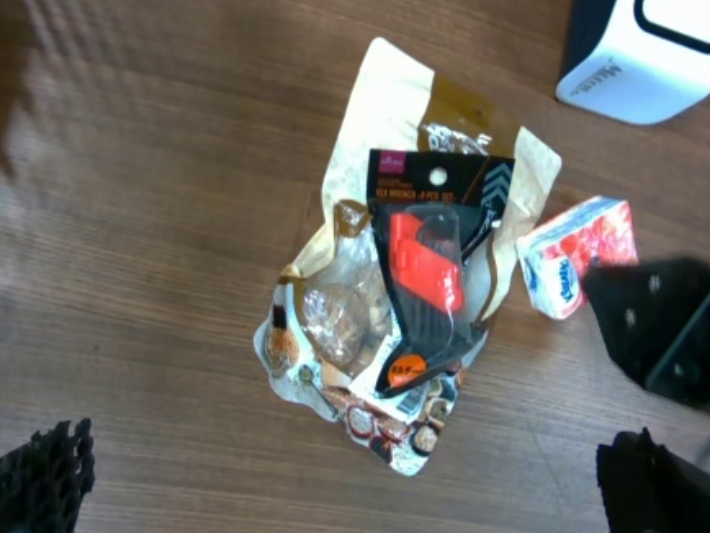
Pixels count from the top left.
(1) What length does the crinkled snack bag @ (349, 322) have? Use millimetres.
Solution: Around 214 millimetres.
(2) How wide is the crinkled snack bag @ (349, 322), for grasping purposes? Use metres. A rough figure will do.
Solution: Around 0.12 metres.
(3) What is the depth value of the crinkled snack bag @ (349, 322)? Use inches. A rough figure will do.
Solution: Around 11 inches.
